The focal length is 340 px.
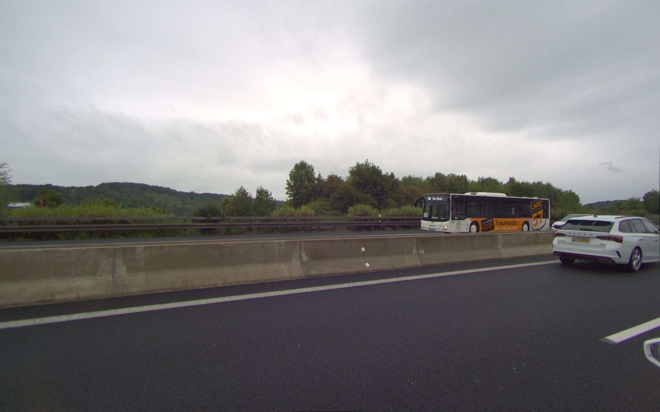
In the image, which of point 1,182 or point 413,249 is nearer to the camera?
point 413,249

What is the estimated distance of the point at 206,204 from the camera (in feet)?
71.1

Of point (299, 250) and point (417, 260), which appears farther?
point (417, 260)

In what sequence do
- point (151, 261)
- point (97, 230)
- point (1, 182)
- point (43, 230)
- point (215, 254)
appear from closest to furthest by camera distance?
point (151, 261), point (215, 254), point (43, 230), point (97, 230), point (1, 182)

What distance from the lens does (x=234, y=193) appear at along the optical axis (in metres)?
56.4

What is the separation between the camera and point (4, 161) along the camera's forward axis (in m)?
49.2

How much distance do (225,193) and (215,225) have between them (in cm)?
3537

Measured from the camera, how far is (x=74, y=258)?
551cm

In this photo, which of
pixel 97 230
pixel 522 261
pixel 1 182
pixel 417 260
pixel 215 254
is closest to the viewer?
pixel 215 254

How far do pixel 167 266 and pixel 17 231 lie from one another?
17.7 meters

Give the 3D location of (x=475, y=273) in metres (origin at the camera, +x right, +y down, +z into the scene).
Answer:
(3.40, 1.49, 8.03)

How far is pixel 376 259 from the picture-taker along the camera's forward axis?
852cm

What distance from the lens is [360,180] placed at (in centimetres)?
5826

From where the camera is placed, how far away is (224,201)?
180 feet

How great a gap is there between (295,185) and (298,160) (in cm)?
509

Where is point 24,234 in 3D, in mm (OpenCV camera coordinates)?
(-16354, 1322, 17995)

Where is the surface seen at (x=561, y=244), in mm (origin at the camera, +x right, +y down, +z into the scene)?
(5964, 913, 8815)

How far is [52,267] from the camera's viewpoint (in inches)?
211

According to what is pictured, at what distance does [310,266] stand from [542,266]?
20.7 feet

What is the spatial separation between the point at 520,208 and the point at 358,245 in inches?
891

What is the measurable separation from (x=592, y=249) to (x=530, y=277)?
6.01 ft

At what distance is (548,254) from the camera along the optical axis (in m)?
9.15

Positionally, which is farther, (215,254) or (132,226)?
(132,226)
